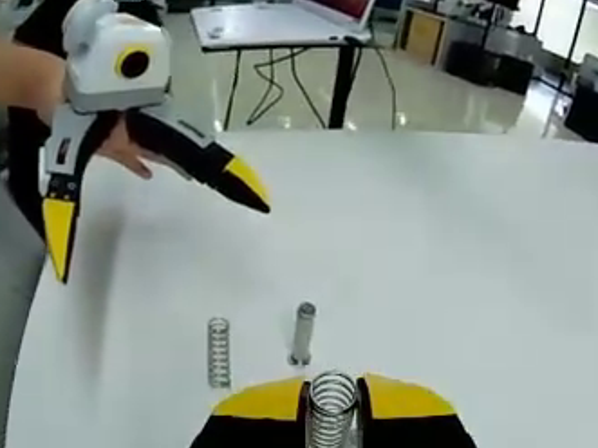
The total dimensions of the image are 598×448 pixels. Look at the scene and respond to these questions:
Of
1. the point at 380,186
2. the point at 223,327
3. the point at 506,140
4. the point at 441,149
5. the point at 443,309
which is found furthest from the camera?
the point at 506,140

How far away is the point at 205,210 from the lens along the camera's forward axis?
395mm

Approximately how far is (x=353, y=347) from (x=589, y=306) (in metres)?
0.273

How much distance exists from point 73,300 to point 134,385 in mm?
102

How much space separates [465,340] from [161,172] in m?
0.382

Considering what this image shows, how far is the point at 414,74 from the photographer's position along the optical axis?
14.293 feet

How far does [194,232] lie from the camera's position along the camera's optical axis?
0.367 m

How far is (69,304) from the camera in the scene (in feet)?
0.897

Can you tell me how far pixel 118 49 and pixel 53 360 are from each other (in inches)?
8.83

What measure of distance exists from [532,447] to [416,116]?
321.0cm

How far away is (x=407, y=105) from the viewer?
331.2cm

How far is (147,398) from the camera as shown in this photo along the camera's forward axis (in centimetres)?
22.2

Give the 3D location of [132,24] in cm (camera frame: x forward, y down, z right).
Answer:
(21.8, -13.5, -11.5)

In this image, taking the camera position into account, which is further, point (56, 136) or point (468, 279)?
point (468, 279)

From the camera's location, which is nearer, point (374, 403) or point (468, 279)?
point (374, 403)

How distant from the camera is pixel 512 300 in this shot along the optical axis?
322 millimetres

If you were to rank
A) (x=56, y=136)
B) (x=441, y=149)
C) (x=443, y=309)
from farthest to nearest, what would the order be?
(x=441, y=149) → (x=443, y=309) → (x=56, y=136)

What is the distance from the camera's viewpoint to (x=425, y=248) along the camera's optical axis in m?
0.378

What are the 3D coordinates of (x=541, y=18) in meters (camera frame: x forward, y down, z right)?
(4.299, -3.083, 3.600)

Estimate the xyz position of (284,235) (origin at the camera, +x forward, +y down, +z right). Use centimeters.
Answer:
(37.5, 1.1, -1.4)

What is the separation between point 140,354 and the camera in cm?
24.8

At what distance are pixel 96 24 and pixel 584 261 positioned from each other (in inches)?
21.75

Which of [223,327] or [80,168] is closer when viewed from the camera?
[80,168]
